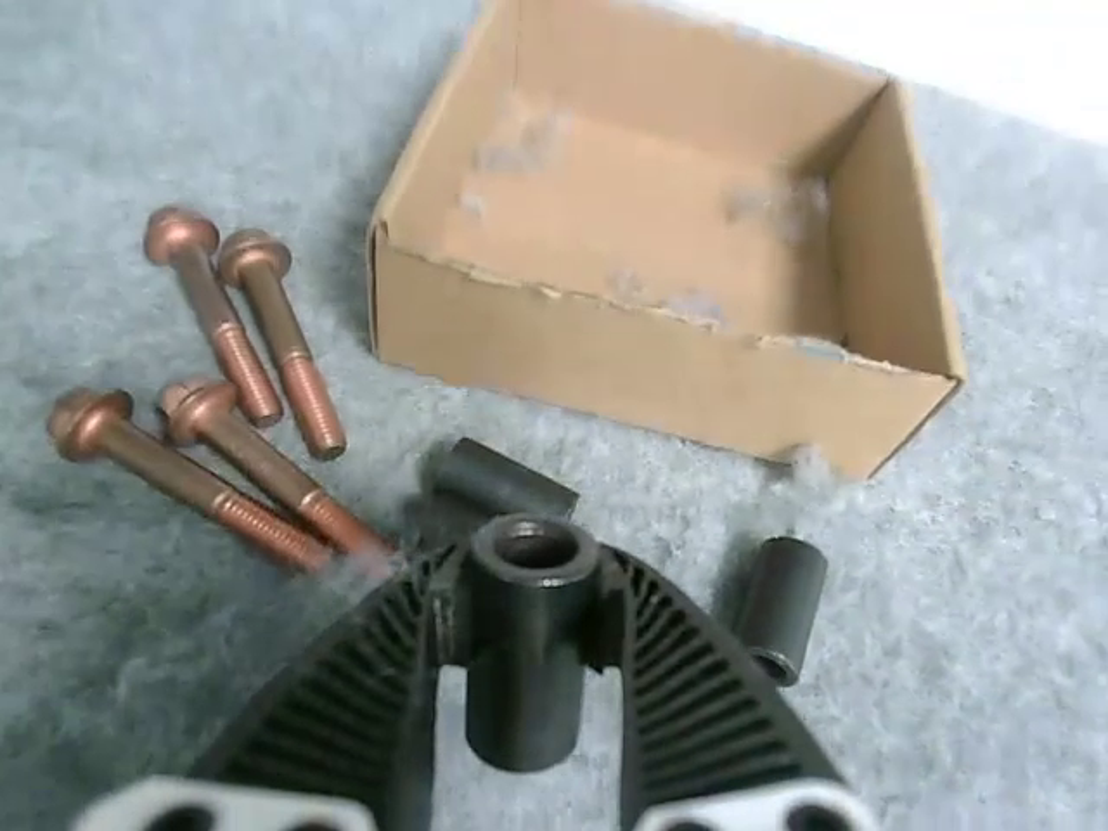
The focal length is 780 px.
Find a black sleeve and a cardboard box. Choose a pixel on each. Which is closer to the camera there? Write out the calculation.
Black sleeve: pixel (523, 665), depth ≈ 11.2 cm
Cardboard box: pixel (606, 364), depth ≈ 20.5 cm
Comparison: 11.2 < 20.5
Answer: black sleeve
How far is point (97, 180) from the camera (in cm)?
24.5
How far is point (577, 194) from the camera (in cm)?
28.7
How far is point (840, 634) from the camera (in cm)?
20.2
